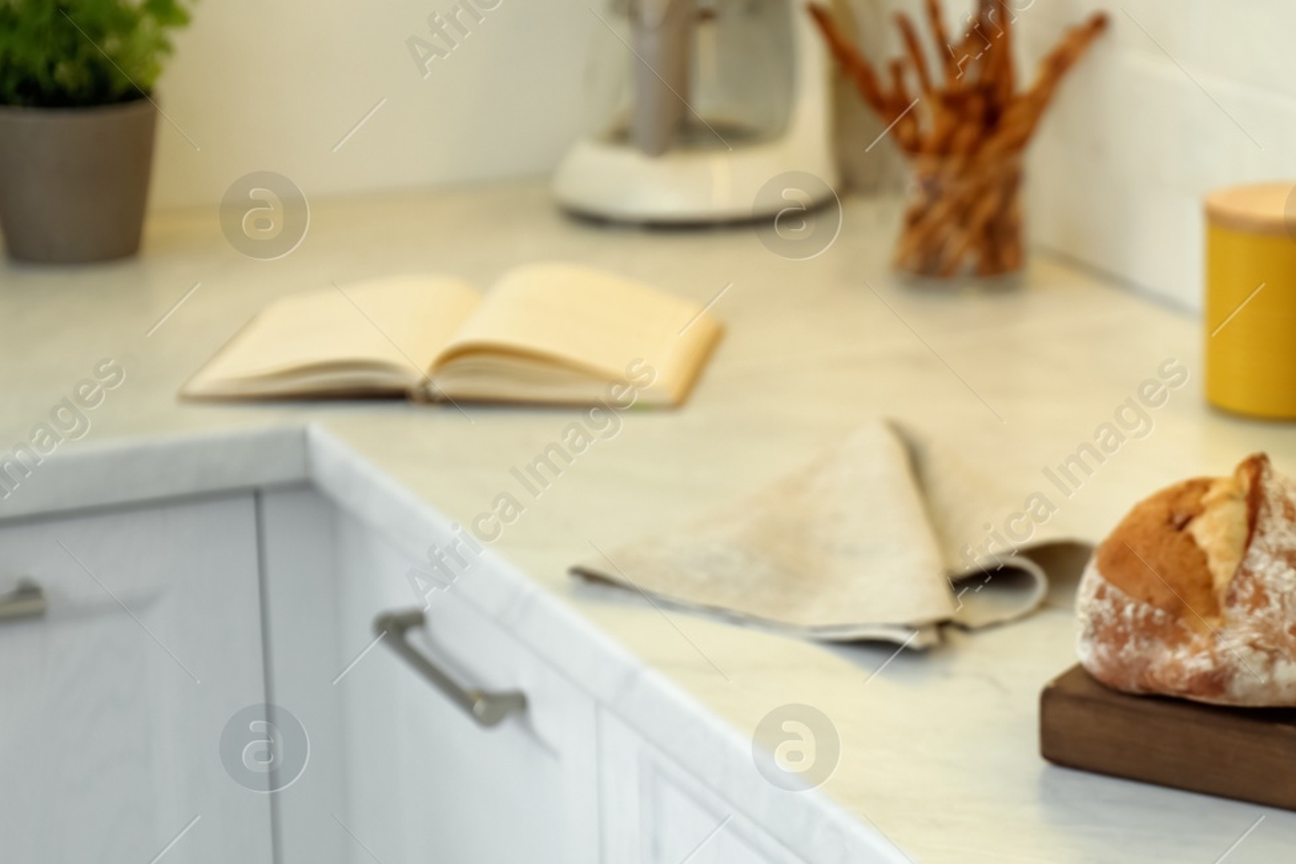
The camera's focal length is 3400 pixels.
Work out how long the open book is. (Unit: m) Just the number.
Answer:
0.3
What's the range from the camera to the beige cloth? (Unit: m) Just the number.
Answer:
1.6
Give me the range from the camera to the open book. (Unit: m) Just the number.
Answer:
1.9
